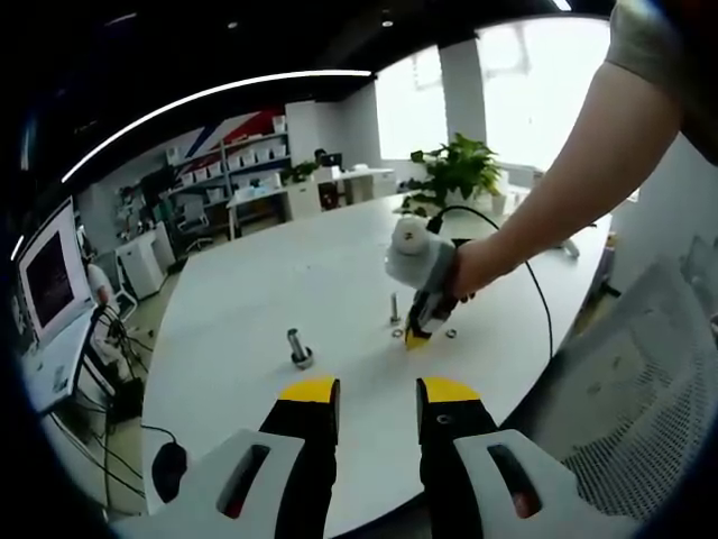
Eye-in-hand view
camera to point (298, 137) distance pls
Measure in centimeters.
Approximately 461.5 centimeters
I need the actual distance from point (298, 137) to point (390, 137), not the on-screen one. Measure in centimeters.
Approximately 231.0 centimeters
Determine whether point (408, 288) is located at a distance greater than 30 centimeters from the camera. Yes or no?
Yes
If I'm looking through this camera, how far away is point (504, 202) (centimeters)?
Approximately 95.3 centimeters
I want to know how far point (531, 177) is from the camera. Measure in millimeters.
Approximately 1871 millimeters
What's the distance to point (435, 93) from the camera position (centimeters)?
Approximately 256.4 centimeters
